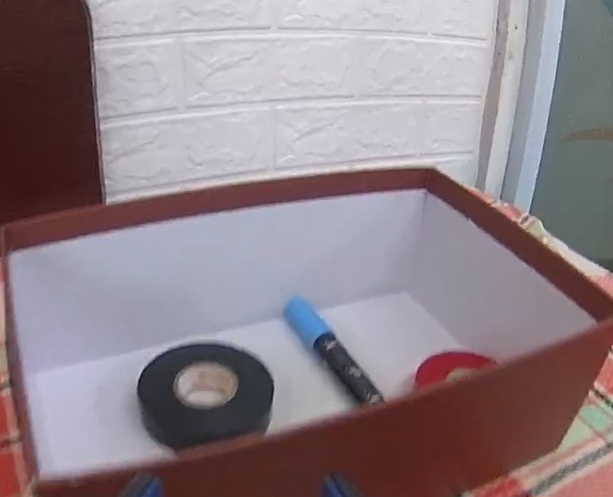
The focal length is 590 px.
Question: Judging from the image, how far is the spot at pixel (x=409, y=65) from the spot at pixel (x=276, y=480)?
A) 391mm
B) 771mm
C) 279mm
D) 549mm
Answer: D)

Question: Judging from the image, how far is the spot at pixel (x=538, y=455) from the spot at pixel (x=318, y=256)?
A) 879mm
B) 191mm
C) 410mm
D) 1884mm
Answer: B)

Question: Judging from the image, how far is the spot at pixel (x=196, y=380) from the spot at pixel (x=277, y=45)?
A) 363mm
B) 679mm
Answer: A)

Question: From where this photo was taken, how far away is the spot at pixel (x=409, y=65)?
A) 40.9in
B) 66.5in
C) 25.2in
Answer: C)

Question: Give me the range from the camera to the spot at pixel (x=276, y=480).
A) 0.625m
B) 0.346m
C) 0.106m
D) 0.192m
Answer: D)

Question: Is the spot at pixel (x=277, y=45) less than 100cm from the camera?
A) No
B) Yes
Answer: B)

